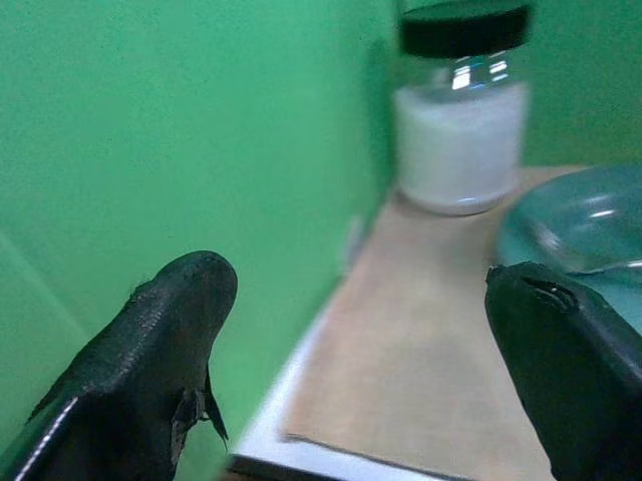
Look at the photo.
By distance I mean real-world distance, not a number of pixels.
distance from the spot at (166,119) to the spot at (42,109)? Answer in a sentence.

I'd say 46 millimetres.

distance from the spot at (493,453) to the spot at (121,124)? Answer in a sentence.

I'd say 204 millimetres.

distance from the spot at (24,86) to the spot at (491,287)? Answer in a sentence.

I'd say 140 millimetres.

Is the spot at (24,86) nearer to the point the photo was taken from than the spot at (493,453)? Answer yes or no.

yes

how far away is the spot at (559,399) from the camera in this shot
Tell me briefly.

72 millimetres, roughly.

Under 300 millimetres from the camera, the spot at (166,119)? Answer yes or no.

yes

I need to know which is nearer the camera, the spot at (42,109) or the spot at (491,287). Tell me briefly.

The spot at (491,287), it seems.

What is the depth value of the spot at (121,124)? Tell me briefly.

Around 145 millimetres.

